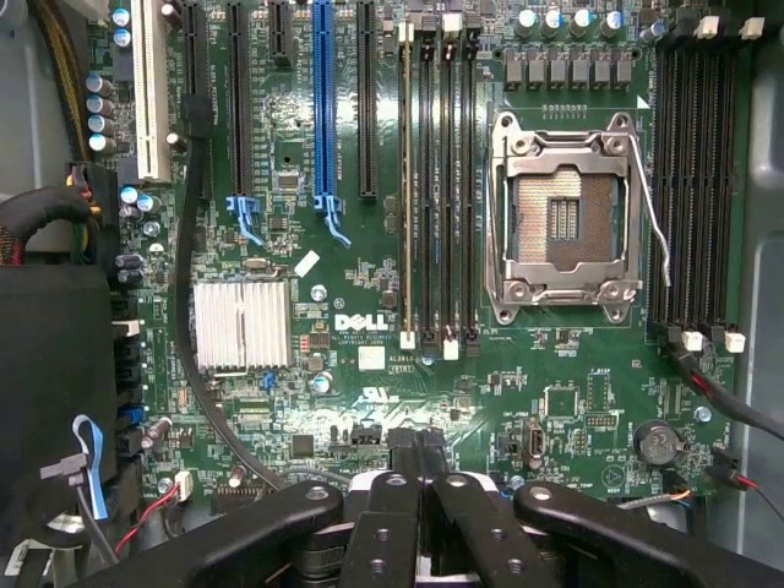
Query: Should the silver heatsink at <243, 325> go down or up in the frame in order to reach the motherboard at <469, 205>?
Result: up
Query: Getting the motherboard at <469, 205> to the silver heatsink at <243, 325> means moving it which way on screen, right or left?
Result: left
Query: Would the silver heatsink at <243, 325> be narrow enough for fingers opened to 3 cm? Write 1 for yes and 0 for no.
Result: 0
